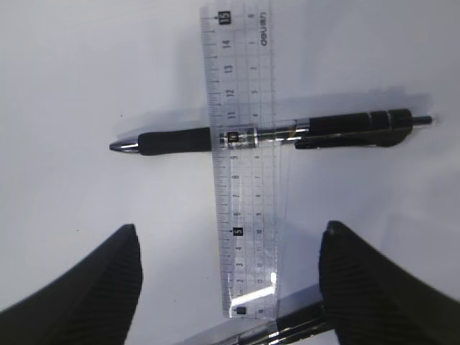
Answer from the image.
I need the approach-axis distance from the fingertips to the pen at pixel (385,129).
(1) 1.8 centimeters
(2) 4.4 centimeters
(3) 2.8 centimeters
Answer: 2
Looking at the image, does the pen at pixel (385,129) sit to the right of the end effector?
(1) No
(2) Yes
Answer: 2
